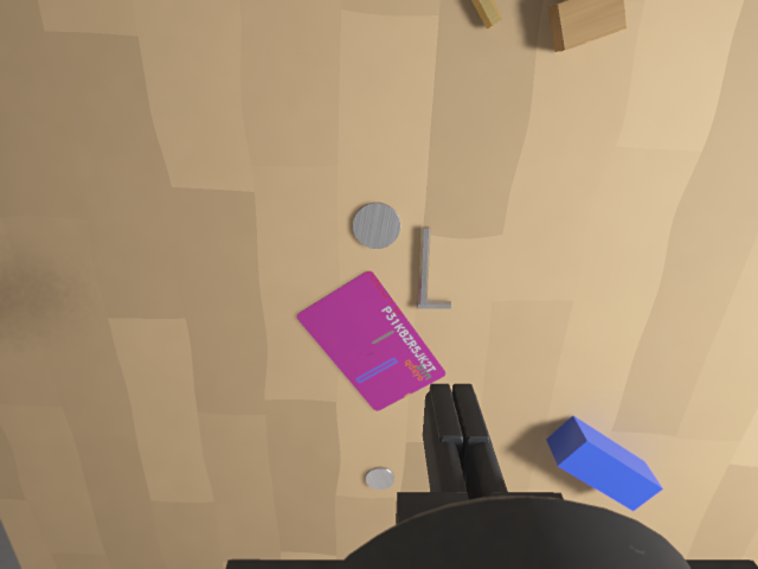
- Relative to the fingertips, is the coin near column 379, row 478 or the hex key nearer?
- My pick is the hex key.
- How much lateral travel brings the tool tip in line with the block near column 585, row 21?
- Looks like 2.7 inches to the right.
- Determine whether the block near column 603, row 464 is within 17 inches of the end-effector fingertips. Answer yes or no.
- Yes
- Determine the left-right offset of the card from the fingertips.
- 1.0 inches to the left, roughly.
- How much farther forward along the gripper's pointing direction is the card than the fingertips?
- That'd be 4.8 inches.
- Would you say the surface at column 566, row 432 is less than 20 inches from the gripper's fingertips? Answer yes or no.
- Yes
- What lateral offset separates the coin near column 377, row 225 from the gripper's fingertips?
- Maybe 0.9 inches to the left.
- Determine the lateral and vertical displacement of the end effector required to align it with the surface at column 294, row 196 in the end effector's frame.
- That's 2.6 inches to the left and 1.7 inches up.
